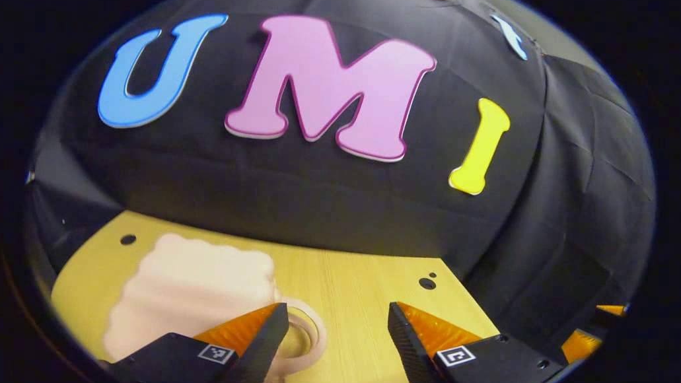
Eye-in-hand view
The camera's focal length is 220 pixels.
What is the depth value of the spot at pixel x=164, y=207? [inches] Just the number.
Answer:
17.1
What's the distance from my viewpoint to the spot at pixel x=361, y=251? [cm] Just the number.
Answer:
59.1
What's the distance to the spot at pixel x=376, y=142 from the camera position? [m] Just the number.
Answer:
0.405
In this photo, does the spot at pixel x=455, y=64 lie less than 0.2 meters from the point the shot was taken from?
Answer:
Nope.
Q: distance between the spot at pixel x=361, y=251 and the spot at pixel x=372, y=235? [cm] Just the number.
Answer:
7.5
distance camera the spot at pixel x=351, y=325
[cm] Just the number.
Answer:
35.4
